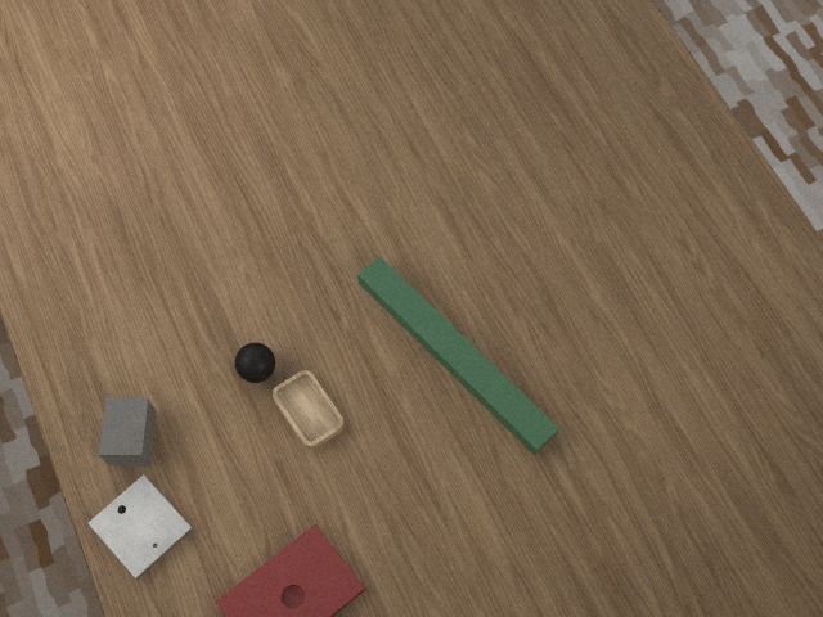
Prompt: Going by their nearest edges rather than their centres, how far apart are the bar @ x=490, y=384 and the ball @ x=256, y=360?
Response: roughly 11.8 centimetres

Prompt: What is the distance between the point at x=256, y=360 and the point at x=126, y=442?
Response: roughly 14.2 centimetres

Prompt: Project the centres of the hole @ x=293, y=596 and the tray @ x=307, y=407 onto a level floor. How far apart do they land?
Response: roughly 17.9 centimetres

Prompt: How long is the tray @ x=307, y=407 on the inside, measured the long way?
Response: roughly 6.3 centimetres

